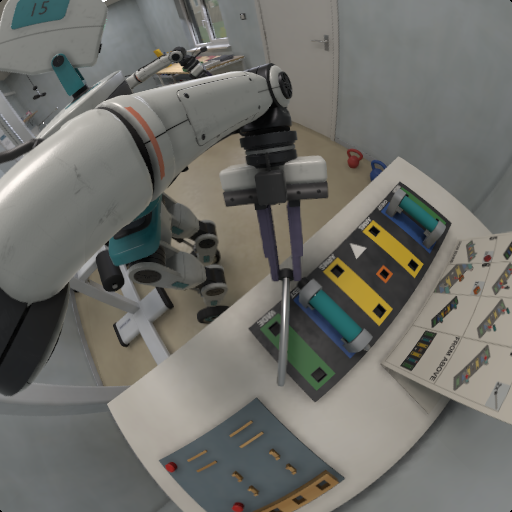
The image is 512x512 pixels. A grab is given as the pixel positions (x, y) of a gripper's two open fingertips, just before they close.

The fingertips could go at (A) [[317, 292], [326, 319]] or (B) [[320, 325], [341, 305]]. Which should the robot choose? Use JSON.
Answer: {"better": "B", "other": "too_narrow"}

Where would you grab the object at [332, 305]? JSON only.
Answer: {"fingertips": [[320, 325], [340, 304]]}

